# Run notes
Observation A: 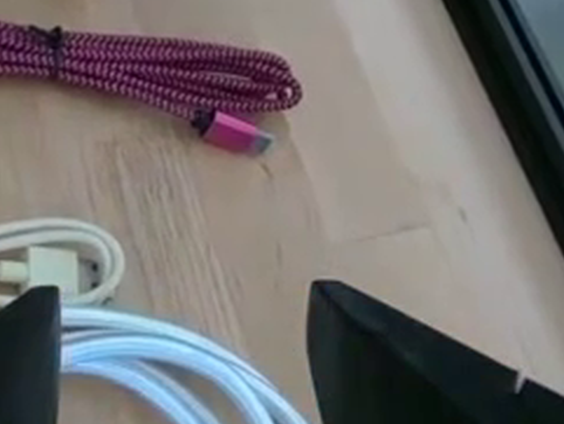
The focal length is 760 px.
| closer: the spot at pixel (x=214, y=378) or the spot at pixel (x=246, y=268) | the spot at pixel (x=214, y=378) |
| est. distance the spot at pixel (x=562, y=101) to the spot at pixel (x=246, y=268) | 7.0 inches |
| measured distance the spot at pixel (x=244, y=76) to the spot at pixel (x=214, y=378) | 4.1 inches |
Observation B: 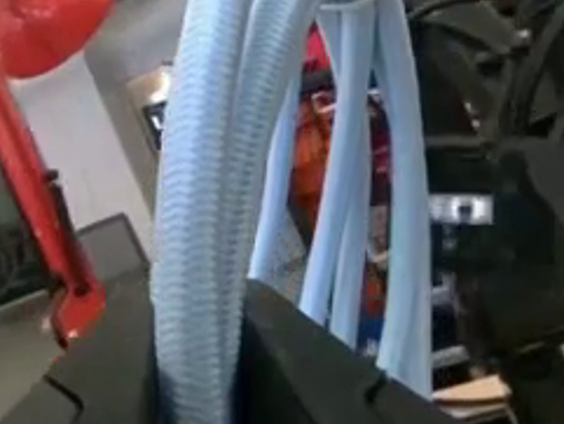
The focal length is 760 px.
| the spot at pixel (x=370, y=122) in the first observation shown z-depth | 12.1 inches |
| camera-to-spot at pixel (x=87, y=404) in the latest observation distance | 2.6 inches |
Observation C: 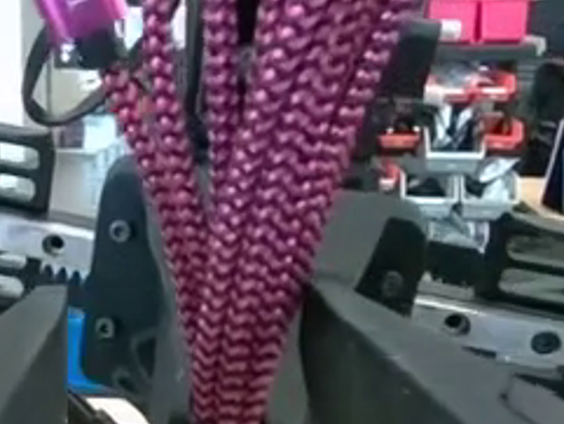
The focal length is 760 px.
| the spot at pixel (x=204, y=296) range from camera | 4.1 inches |
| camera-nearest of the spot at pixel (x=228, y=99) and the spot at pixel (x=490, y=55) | the spot at pixel (x=228, y=99) |
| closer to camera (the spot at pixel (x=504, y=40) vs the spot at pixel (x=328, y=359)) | the spot at pixel (x=328, y=359) |
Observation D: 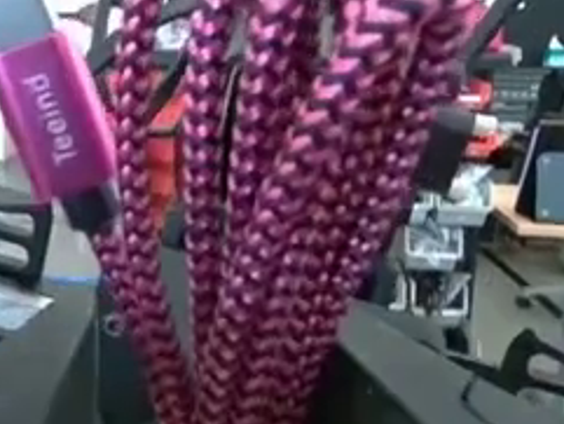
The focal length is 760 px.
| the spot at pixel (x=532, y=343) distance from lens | 7.5 inches |
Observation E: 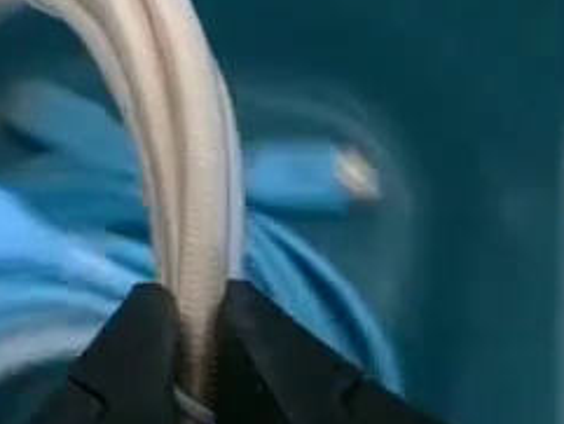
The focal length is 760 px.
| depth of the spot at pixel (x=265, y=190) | 8.9 inches |
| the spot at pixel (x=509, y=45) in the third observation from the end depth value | 87.7 inches |
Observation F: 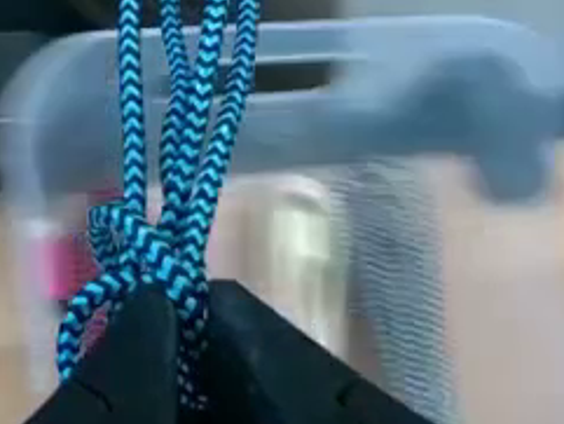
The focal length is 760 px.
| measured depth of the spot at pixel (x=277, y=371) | 3.0 inches |
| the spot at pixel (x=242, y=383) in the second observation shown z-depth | 3.6 inches |
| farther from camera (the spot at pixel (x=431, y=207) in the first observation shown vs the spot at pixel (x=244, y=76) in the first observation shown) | the spot at pixel (x=431, y=207) in the first observation shown |
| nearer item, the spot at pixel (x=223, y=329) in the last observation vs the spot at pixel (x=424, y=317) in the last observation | the spot at pixel (x=223, y=329) in the last observation |
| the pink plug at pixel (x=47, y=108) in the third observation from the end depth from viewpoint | 3.7 inches |
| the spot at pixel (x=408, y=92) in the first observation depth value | 12.9 inches |
